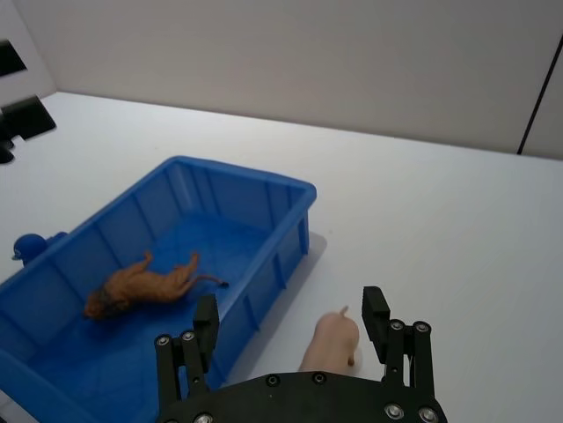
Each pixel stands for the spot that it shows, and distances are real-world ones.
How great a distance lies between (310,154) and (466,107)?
0.206m

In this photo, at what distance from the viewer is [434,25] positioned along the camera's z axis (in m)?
0.393

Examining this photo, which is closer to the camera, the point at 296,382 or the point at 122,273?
the point at 296,382

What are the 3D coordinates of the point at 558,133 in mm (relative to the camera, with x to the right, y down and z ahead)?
(326, -92, 402)

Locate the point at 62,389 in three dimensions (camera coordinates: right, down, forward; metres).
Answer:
(-0.167, 0.136, 0.264)

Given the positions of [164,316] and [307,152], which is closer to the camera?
[164,316]

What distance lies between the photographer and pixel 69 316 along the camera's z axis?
30.3cm

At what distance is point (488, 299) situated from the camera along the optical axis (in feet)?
0.935

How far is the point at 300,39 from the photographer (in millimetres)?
474

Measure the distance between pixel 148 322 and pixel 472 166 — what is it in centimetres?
40.1

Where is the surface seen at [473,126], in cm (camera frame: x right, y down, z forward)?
(24.9, -11.0, 44.1)

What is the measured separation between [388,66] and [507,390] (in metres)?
0.374

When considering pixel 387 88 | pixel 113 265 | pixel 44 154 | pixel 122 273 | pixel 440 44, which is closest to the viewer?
pixel 122 273

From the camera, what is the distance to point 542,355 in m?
0.247

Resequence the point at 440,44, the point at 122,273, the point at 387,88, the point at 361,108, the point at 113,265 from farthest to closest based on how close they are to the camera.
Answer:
the point at 361,108
the point at 387,88
the point at 440,44
the point at 113,265
the point at 122,273

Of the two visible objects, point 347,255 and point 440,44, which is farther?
point 440,44

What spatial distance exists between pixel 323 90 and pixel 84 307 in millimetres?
409

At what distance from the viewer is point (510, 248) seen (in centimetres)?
32.0

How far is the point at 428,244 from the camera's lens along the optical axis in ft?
1.109

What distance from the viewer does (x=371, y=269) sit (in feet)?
1.061

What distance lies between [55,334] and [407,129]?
18.64 inches

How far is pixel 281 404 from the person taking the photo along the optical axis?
103 millimetres

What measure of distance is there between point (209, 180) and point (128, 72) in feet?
1.450
